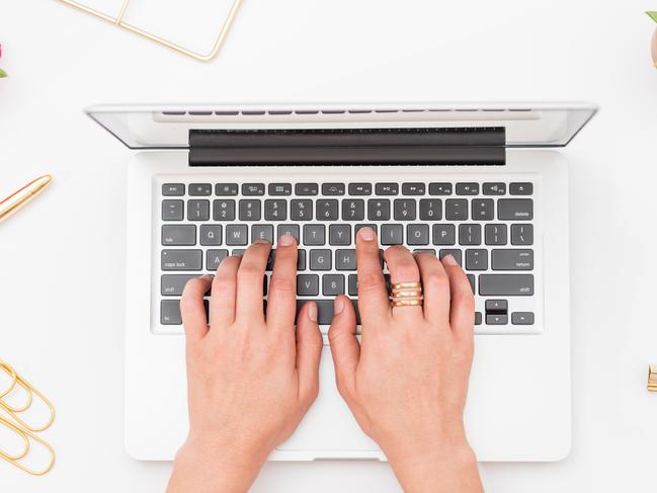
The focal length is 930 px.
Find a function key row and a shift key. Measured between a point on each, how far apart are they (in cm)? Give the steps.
Function key row: pixel (356, 188), depth ≈ 68.9 cm
Shift key: pixel (506, 284), depth ≈ 68.1 cm
Offset across the image ≈ 13.0 cm
Depth offset = 68.9 - 68.1 = 0.8 cm
Total distance = sqrt(offset across the image^2 + depth offset^2) = sqrt(13.0^2 + 0.8^2) = 13.0 cm
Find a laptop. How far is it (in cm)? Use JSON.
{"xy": [323, 204], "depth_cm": 68.9}
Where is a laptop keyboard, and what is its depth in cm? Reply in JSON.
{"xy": [333, 230], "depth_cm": 68.6}
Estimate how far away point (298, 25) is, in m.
0.730
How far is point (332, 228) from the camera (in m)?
0.686
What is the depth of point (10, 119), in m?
0.735
